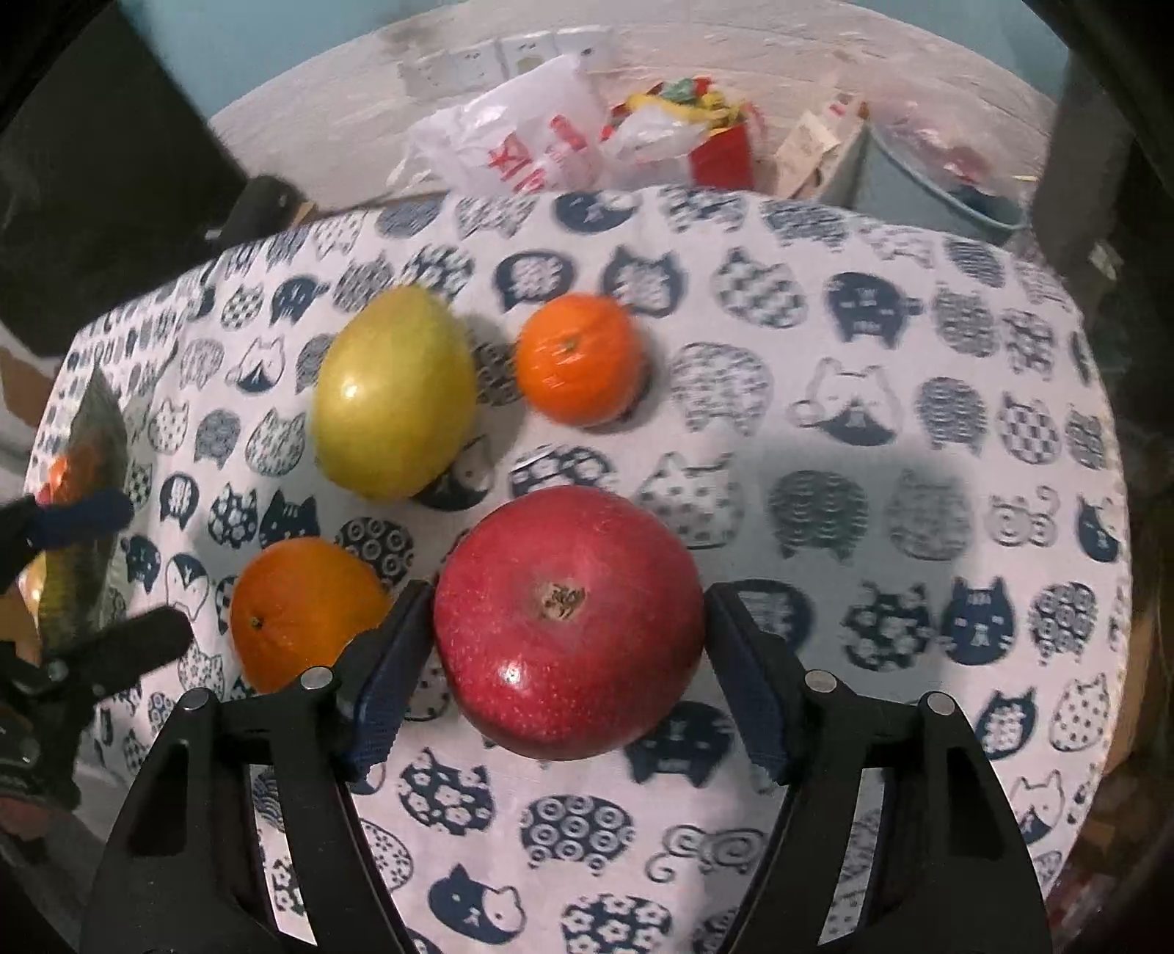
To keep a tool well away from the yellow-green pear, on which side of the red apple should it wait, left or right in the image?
Right.
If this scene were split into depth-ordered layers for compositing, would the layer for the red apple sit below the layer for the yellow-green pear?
No.
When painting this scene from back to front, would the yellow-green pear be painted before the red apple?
Yes.
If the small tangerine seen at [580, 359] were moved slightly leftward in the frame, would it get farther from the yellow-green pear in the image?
No.
